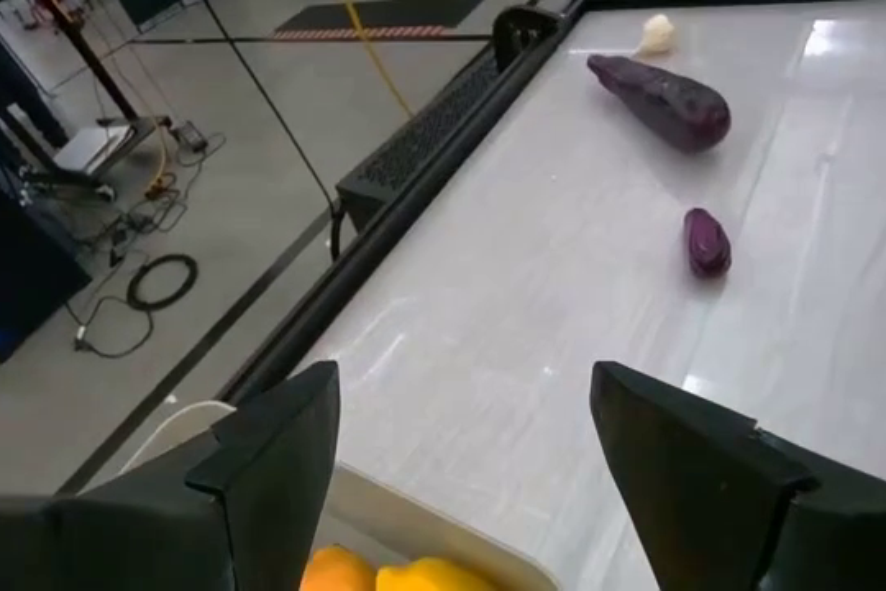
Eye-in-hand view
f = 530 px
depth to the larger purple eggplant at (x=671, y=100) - 15.2 inches.
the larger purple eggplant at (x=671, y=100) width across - 1.6 inches.
